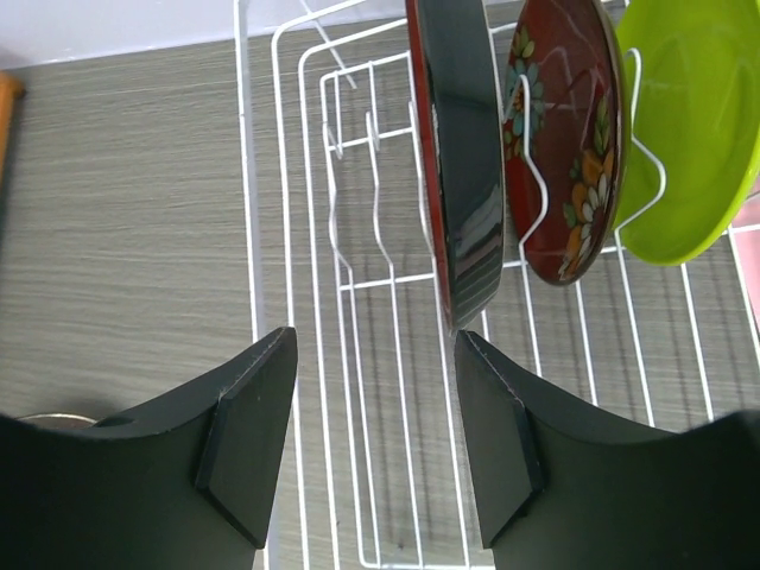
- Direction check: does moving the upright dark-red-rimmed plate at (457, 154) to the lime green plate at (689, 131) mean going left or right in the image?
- Right.
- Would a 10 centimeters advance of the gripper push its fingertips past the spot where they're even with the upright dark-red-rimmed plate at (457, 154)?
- Yes.
